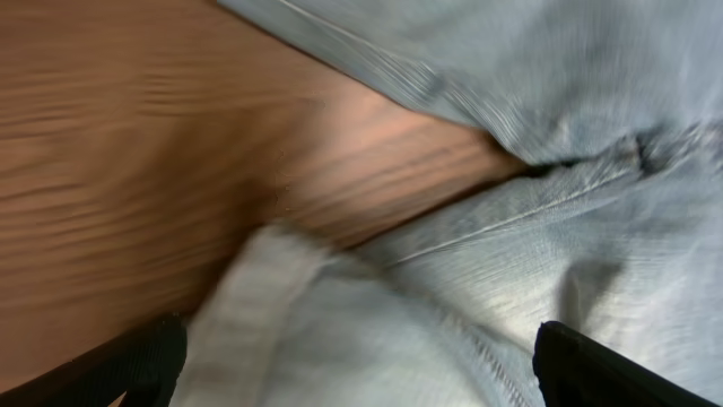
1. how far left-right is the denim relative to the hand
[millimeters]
Right by 137 millimetres.
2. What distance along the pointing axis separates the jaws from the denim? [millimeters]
121 millimetres.
